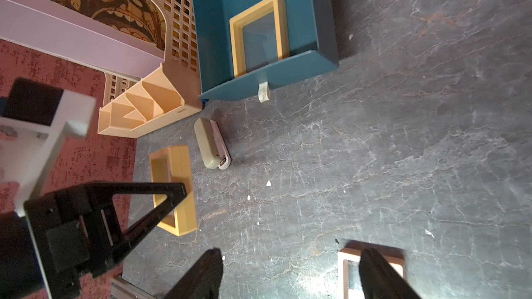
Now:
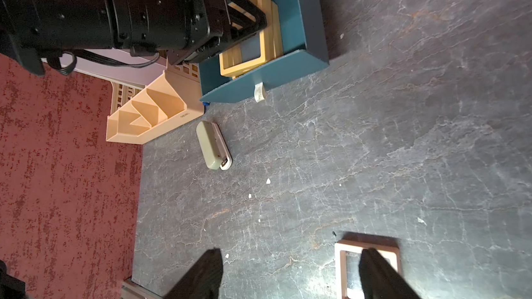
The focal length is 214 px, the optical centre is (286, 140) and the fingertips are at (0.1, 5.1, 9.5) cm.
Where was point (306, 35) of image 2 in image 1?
[318, 35]
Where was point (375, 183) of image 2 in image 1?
[381, 191]
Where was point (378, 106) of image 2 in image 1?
[387, 112]
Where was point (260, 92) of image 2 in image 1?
[265, 92]
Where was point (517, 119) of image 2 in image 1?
out of view
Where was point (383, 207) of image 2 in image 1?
[389, 217]
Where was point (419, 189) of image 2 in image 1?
[427, 200]
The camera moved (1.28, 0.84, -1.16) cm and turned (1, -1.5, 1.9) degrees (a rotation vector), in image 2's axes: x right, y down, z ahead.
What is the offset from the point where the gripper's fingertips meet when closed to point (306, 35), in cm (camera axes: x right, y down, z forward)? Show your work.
Match in image 1: (318, 35)
Lens distortion: small
Corrected for the turn = (318, 35) rotated by (-1, 1.5, -1.9) degrees = (320, 38)
Disparity in x = 320 - 306 = 14 px
Pixels from centre = 320 - 286 = 34 px
Depth = (focal length * move right - pixels from centre * move ahead) / disparity = (214 * 1.28 - 34 * (-1.16)) / 14 = (273.92 - (-39.44)) / 14 = 313.36 / 14 = 22.4 cm
Right of the camera ~ 2.2 cm
Down from the camera ~ -10.4 cm
Offset = (right, down, depth) - fingertips = (2.2, -10.4, 22.4) - (0.1, 5.1, 9.5) = (2.1, -15.5, 12.9) cm
Would the fingertips close on that exact spot? no
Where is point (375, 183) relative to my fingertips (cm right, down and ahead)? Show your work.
Match in image 1: (381, 191)
Lens distortion: small
Corrected for the turn = (381, 191) rotated by (-1, 1.5, -1.9) degrees = (390, 192)
Disparity in x = 390 - 375 = 15 px
Pixels from centre = 390 - 286 = 104 px
Depth = (focal length * move right - pixels from centre * move ahead) / disparity = (214 * 1.28 - 104 * (-1.16)) / 15 = (273.92 - (-120.64)) / 15 = 394.56 / 15 = 26.3 cm
Right of the camera ~ 11.0 cm
Down from the camera ~ 4.9 cm
Offset = (right, down, depth) - fingertips = (11.0, 4.9, 26.3) - (0.1, 5.1, 9.5) = (10.9, -0.2, 16.8) cm
Would the fingertips close on that exact spot? no
